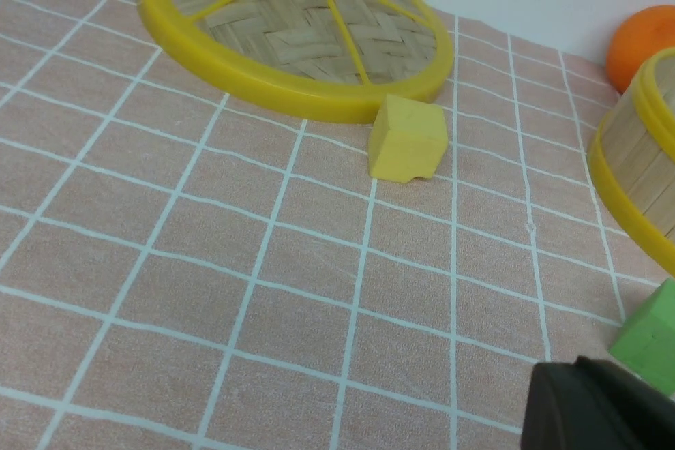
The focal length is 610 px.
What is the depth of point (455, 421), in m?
0.267
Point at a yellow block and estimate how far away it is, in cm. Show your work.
Position in the image: (410, 133)
Opposite edges: (399, 182), (417, 101)
Span in pixels = sqrt((417 - 399)^2 + (182 - 101)^2) = 83 px
Real span: about 4.8 cm
Depth = focal length * real span / span in pixels = 610 * 4.8 / 83 = 35.3 cm
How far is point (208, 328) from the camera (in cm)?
25.9
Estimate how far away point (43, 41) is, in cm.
36.1
